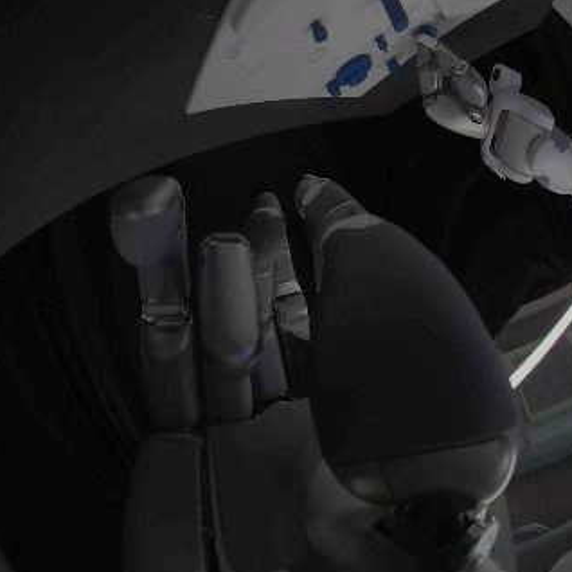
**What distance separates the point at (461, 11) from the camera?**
About 19.2 cm.

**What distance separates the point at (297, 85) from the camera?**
About 29.4 cm.

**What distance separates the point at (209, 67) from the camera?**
About 18.3 cm.

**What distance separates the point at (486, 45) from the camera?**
About 34.9 cm.

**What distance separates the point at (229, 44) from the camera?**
About 16.6 cm.

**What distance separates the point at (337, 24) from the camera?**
About 17.4 cm.

